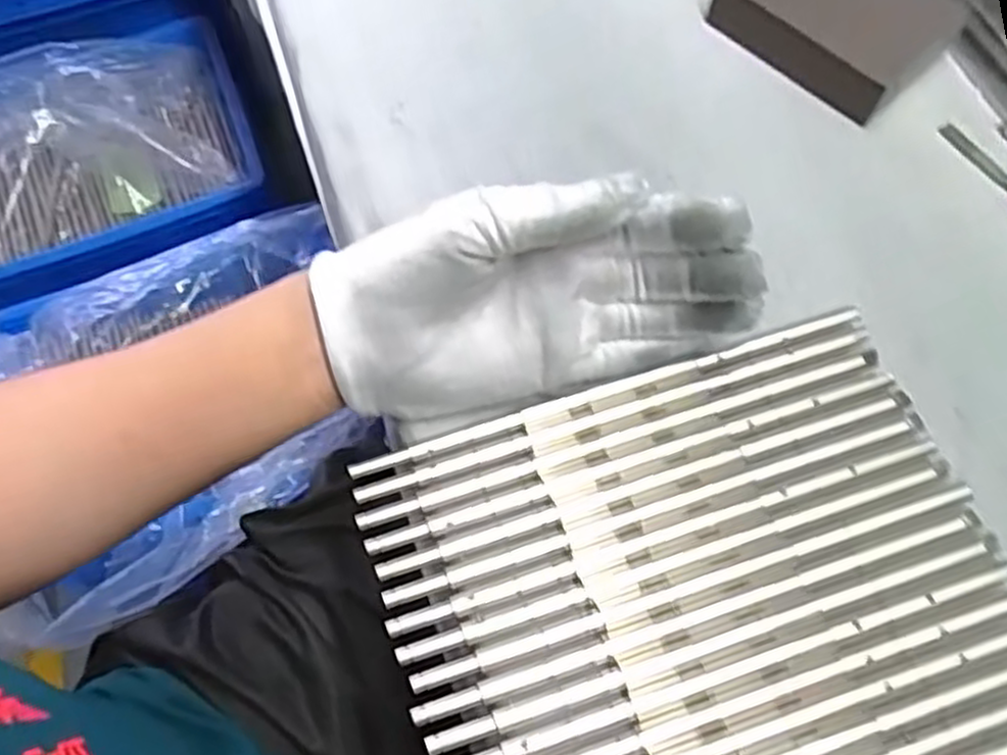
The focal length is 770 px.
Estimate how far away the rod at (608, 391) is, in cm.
30.3
